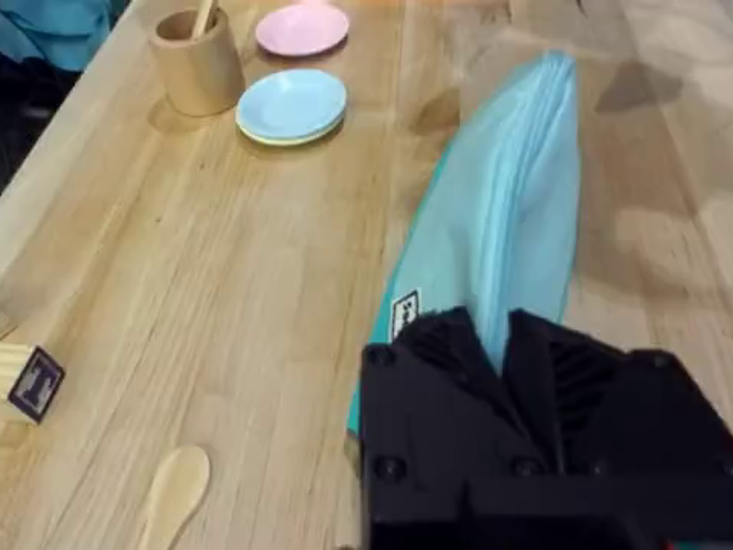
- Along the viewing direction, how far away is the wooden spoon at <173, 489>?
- 24.5 centimeters
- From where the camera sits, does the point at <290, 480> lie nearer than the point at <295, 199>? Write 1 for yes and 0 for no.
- 1
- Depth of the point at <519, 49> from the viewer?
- 44.8 centimeters
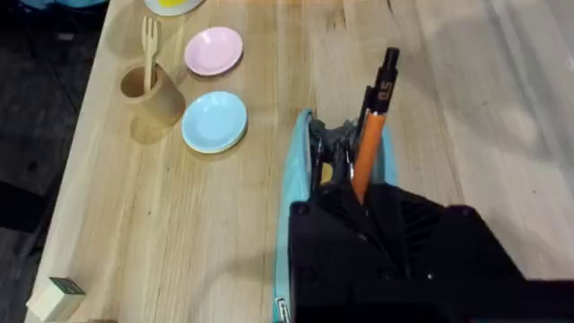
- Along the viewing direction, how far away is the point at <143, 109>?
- 36.6 centimeters
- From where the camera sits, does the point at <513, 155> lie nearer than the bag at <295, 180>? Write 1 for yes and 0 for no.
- 0
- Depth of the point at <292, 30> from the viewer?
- 43.5 centimeters
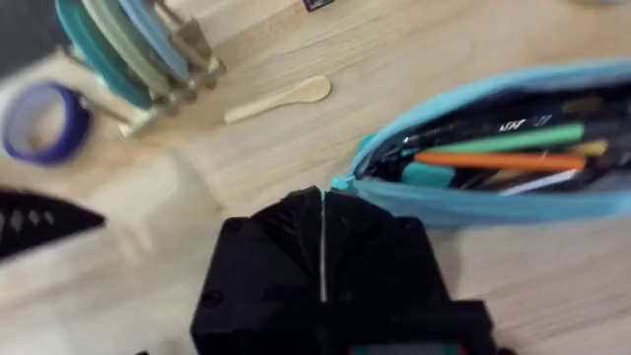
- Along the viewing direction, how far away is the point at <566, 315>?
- 27.0 centimeters
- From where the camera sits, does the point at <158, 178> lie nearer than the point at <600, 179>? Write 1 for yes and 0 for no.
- 0
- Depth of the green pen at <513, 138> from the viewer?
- 25.7 centimeters
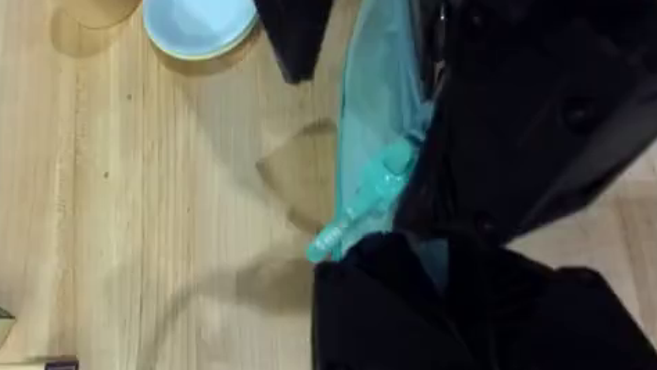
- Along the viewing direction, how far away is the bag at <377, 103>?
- 20.9 centimeters
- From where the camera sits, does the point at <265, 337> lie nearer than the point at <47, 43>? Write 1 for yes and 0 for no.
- 1
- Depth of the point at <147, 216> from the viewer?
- 29.9 centimeters
